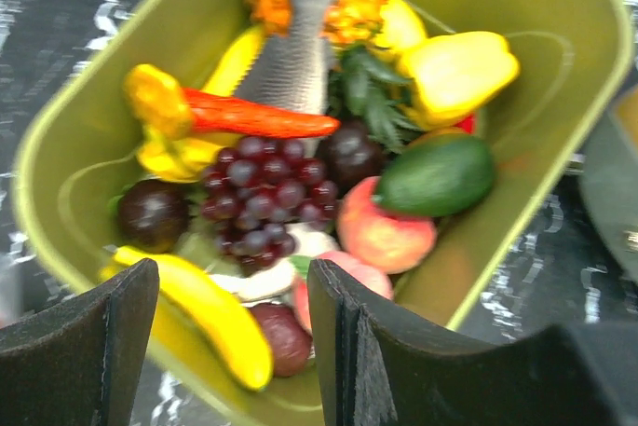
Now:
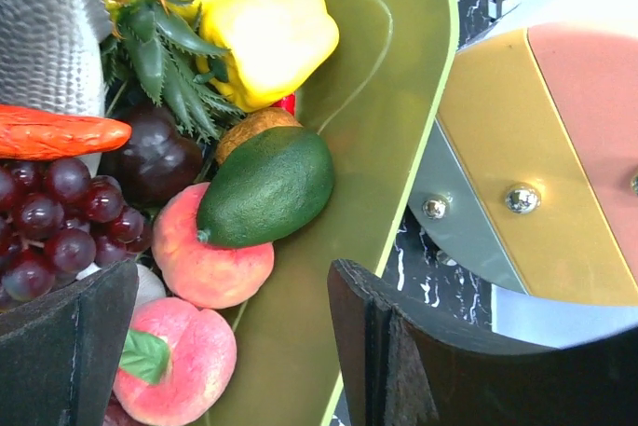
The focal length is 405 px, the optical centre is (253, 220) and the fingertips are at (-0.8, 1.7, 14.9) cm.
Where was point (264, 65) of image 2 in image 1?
[443, 88]
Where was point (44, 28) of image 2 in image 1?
[295, 62]
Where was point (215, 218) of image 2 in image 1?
[385, 187]
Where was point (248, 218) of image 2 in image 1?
[410, 188]
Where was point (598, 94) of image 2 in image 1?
out of view
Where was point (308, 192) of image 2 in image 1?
[465, 177]
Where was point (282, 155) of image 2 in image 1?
[445, 146]
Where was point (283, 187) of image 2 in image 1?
[442, 169]
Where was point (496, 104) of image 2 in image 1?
out of view
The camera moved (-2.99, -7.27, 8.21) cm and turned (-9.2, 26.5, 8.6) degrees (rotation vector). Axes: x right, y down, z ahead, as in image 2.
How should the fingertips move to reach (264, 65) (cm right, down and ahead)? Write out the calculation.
Match in image 1: (443, 88)
Lens distortion: small
With the camera's turn undone = (443, 88) rotated by (9.2, -26.5, -8.6) degrees = (224, 13)
Parallax in y = 13 - 65 = -52 px
Pixels from centre = 13 - 220 = -207 px
Depth = (focal length · move down - pixels from centre · move ahead) / parallax = (405 · (-7.27) - (-207) · 8.21) / (-52) = (-2944.35 - (-1699.47)) / (-52) = -1244.88 / (-52) = 23.9 cm
Right of the camera = (x - centre x) · depth / focal length = (264 - 253) · 23.9 / 405 = 0.6 cm
Down from the camera = (y - centre y) · depth / focal length = (65 - 220) · 23.9 / 405 = -9.1 cm
From the fingertips = (right, down, depth) - fingertips = (0.6, -9.1, 23.9) - (-0.8, 1.7, 14.9) = (1.4, -10.8, 9.0) cm
Between the fingers? no
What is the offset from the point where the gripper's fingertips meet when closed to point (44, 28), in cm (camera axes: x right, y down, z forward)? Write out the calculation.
Match in image 1: (295, 62)
Lens distortion: small
With the camera's turn undone = (295, 62) rotated by (9.2, -26.5, -8.6) degrees = (61, -26)
Parallax in y = -26 - 28 = -54 px
Pixels from centre = -26 - 220 = -246 px
Depth = (focal length · move down - pixels from centre · move ahead) / parallax = (405 · (-7.27) - (-246) · 8.21) / (-54) = (-2944.35 - (-2019.66)) / (-54) = -924.69 / (-54) = 17.1 cm
Right of the camera ≈ -9.0 cm
Down from the camera ≈ -8.2 cm
From the fingertips = (right, down, depth) - fingertips = (-9.0, -8.2, 17.1) - (-0.8, 1.7, 14.9) = (-8.2, -9.9, 2.2) cm
Between the fingers? no
